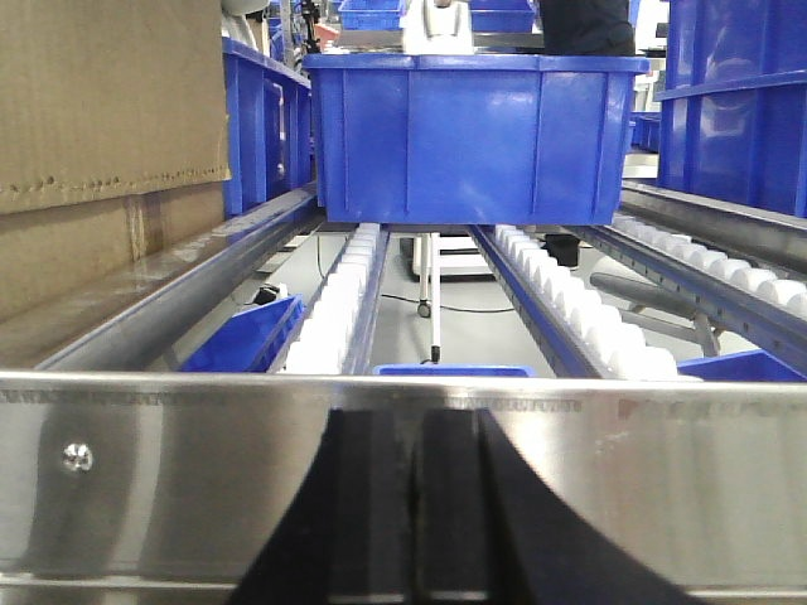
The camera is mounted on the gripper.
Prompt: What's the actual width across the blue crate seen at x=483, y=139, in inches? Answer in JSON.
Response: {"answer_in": 6.8}

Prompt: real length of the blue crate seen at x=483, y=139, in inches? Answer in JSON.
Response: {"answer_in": 13.0}

